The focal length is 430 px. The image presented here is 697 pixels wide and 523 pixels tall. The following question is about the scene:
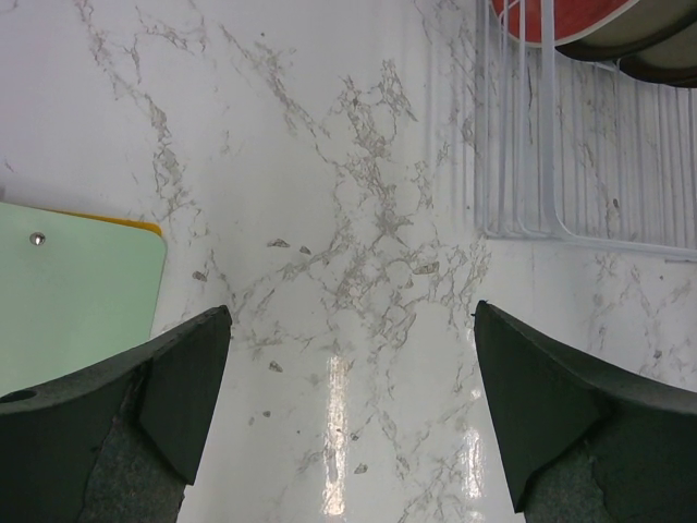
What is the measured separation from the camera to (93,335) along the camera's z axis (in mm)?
274

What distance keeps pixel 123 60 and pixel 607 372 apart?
0.35m

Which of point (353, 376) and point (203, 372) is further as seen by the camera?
point (353, 376)

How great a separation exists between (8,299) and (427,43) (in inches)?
15.07

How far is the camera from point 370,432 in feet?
1.09

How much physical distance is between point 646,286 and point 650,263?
2.6 centimetres

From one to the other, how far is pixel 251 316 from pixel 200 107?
0.16 metres

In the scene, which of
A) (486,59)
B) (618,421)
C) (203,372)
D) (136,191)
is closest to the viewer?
(618,421)

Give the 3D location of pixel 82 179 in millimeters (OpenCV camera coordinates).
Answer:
(-184, -57, 286)

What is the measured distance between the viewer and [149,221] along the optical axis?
11.71 inches

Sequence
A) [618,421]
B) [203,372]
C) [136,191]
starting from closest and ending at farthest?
[618,421]
[203,372]
[136,191]

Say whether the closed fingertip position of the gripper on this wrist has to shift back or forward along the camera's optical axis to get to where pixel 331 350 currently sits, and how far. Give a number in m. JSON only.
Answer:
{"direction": "forward", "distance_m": 0.181}

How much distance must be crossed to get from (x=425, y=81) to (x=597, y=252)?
24.3cm

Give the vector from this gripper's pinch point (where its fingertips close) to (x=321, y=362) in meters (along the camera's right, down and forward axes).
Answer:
(-0.023, 0.057, 0.177)

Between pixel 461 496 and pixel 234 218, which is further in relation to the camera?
pixel 461 496

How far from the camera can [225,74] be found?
1.072 ft

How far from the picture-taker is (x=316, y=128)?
0.35m

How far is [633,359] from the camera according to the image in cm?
43.2

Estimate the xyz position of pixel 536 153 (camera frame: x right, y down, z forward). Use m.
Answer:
(0.180, -0.109, 0.419)

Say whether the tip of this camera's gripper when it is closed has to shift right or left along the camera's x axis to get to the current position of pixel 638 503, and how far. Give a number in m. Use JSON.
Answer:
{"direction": "right", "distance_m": 0.047}

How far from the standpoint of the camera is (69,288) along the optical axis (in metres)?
0.27

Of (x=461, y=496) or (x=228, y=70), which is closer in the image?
(x=228, y=70)

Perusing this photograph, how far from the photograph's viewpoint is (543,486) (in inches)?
3.74

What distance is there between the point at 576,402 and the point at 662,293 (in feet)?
1.56

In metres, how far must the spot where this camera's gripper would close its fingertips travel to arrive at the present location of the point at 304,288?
0.18

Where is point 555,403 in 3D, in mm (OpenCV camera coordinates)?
(42, 29, 89)

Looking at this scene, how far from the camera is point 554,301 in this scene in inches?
15.99
